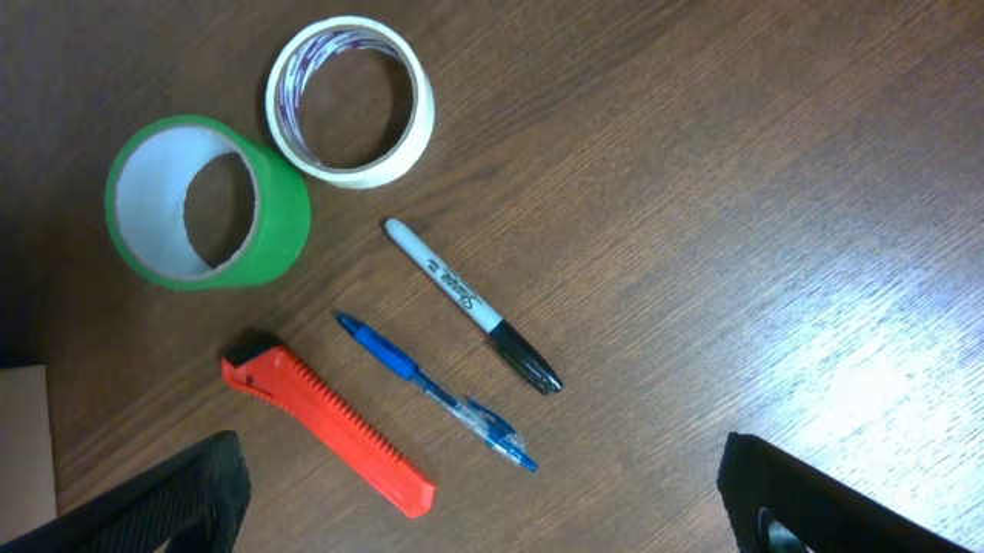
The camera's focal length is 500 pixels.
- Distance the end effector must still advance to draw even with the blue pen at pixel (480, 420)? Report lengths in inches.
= 6.1
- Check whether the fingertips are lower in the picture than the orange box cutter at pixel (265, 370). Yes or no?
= Yes
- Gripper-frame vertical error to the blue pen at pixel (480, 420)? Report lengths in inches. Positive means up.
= -4.9
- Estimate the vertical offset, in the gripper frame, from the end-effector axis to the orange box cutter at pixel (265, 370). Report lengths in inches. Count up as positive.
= -3.8
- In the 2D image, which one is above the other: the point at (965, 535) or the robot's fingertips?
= The robot's fingertips
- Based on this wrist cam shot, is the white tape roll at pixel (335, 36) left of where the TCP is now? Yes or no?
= Yes
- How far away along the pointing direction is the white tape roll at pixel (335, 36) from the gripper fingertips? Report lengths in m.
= 0.236
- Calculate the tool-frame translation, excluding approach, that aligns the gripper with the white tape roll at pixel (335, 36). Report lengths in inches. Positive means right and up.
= (-3.4, 3.1)
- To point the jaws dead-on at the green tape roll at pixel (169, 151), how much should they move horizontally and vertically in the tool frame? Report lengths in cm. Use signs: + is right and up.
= (-17.5, 2.1)
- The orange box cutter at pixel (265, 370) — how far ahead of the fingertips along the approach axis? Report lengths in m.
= 0.165
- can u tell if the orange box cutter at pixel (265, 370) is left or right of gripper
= left
